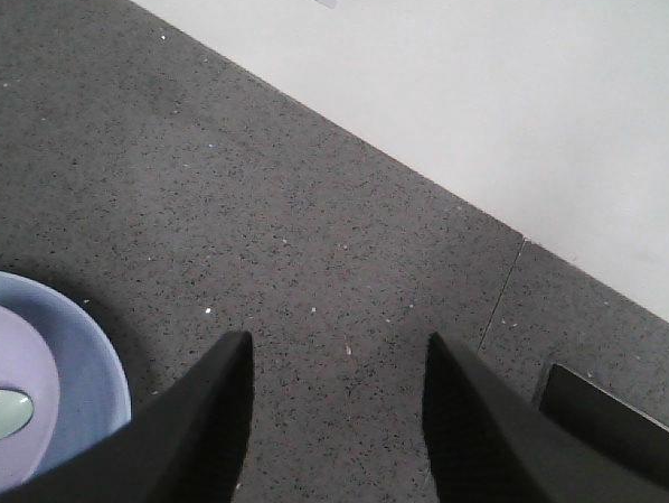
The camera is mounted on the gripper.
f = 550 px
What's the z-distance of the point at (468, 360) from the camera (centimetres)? 10.5
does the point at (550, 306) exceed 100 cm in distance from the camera no
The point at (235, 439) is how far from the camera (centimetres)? 10.6
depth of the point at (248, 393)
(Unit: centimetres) 11.6
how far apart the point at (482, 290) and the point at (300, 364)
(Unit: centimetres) 17.6
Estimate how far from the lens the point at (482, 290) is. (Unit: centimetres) 48.8
